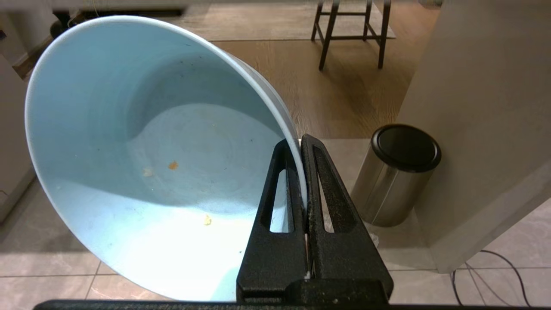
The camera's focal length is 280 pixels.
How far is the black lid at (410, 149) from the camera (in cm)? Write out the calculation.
True size ≈ 20.3 cm
Edge pixels: (373, 135), (439, 161)
Size in the image = √((439 − 373)² + (161 − 135)²) = 71 px
Depth = focal length × true size ÷ size in the image = 280 × 20.3 ÷ 71 = 80.1 cm
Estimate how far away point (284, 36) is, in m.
2.115
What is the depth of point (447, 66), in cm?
83.7
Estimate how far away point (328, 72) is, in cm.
175.5
